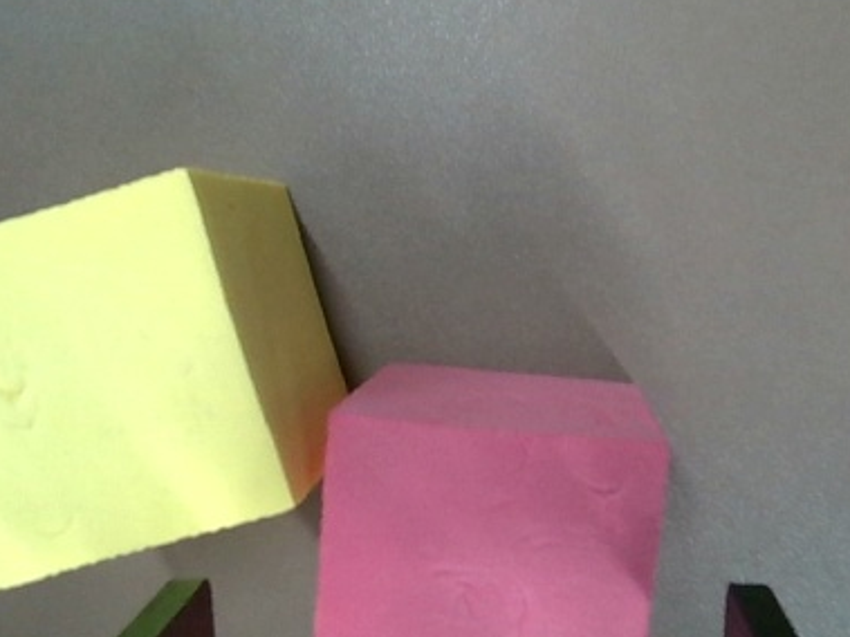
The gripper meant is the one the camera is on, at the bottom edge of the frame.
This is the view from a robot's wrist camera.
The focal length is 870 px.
> Is the target, the yellow block at (119, 362), left or right of where the fingers are?
Left.
> Say how the jaws should travel, in their own frame, to arrive at the pink block at (494, 501). Give it in centimeters. No need to be exact.
1 centimetre to the right, 3 centimetres up, 1 centimetre back.
